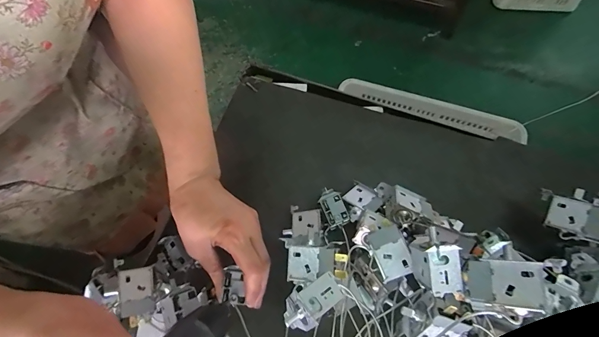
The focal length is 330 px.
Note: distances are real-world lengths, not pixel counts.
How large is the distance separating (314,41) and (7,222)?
126.0cm

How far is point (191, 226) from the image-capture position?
1.031 ft

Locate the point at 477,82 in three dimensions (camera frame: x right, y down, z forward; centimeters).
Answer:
(69.7, -33.5, 130.2)

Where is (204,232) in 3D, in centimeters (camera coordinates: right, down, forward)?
(-8.8, 6.0, 31.0)

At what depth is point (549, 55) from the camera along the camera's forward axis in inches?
53.59

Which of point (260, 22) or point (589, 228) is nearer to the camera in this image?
point (589, 228)

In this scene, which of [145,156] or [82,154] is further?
[145,156]

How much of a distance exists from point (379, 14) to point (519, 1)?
1.921 feet

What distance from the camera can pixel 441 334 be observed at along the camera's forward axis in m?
0.269

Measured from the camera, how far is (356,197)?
391mm

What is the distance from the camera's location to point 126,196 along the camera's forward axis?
53.9 centimetres

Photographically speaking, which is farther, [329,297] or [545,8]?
[545,8]

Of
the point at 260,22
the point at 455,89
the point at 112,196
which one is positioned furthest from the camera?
the point at 260,22

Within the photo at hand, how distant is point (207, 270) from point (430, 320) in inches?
8.05

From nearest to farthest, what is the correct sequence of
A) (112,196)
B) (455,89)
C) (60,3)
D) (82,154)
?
(60,3), (82,154), (112,196), (455,89)

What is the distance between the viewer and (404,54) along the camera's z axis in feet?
4.381

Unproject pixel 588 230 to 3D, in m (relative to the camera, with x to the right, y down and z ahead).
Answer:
(0.272, 0.058, 0.314)

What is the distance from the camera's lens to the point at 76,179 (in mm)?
392

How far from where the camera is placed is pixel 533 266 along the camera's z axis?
223mm

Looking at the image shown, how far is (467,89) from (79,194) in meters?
1.314

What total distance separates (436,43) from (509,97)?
1.137 ft

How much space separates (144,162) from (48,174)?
214 mm

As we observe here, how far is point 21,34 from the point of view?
19.4 centimetres
